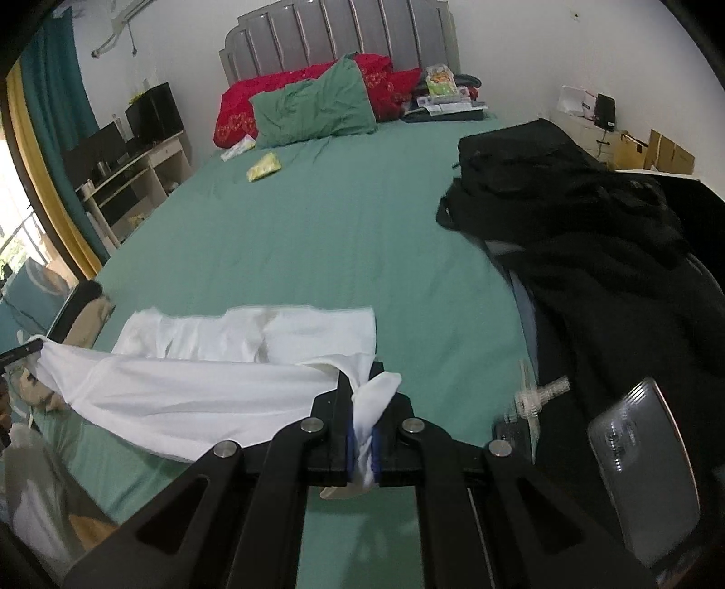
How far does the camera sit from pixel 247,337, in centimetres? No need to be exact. roughly 31 centimetres
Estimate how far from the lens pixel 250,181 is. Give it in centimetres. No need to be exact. roughly 77 centimetres
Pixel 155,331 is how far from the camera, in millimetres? roughly 340 millimetres
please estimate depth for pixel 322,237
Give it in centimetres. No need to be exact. roughly 46 centimetres
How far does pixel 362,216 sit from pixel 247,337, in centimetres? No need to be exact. roughly 30 centimetres
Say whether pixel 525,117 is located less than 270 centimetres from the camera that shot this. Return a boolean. true
